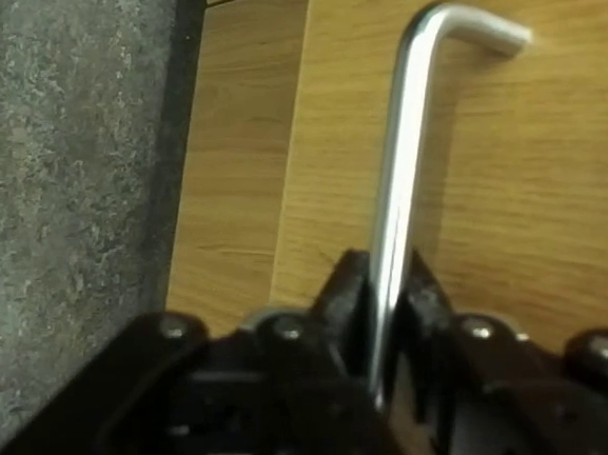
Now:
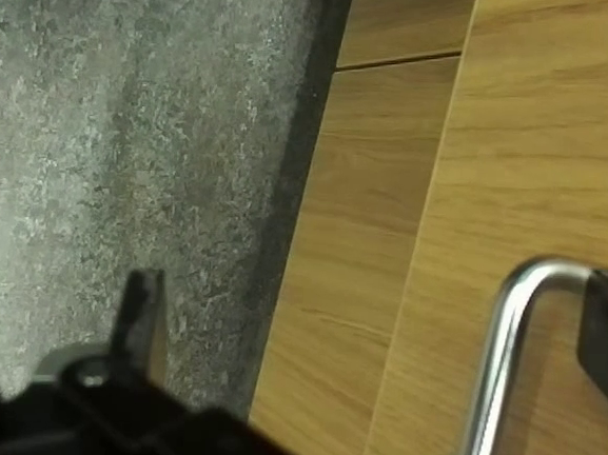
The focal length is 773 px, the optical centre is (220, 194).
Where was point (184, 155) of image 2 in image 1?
[61, 108]
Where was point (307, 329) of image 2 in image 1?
[207, 265]
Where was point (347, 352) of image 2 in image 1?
[250, 279]
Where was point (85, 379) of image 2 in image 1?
on the gripper
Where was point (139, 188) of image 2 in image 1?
[18, 146]
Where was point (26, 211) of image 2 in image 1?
out of view
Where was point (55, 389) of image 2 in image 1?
on the gripper
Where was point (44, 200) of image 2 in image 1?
out of view
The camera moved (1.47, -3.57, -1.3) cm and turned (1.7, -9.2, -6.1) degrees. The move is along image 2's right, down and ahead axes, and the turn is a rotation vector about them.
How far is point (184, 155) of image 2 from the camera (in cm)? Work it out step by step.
Same point in image 1: (61, 108)
Lens distortion: small
Corrected for the turn = (61, 108) rotated by (-1.7, 9.2, 6.1) degrees = (196, 123)
Parallax in y = 123 − 155 = -32 px
Pixels from centre = 123 − 194 = -71 px
Depth = (focal length × move down − pixels from centre × move ahead) ÷ parallax = (773 × (-3.57) − (-71) × (-1.3)) ÷ (-32) = (-2759.61 − 92.3) ÷ (-32) = -2851.91 ÷ (-32) = 89.1 cm
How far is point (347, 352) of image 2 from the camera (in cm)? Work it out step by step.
Same point in image 1: (250, 279)
Lens distortion: small
Corrected for the turn = (250, 279) rotated by (-1.7, 9.2, 6.1) degrees = (366, 314)
Parallax in y = 314 − 352 = -38 px
Pixels from centre = 314 − 194 = 120 px
Depth = (focal length × move down − pixels from centre × move ahead) ÷ parallax = (773 × (-3.57) − 120 × (-1.3)) ÷ (-38) = (-2759.61 − (-156)) ÷ (-38) = -2603.61 ÷ (-38) = 68.5 cm
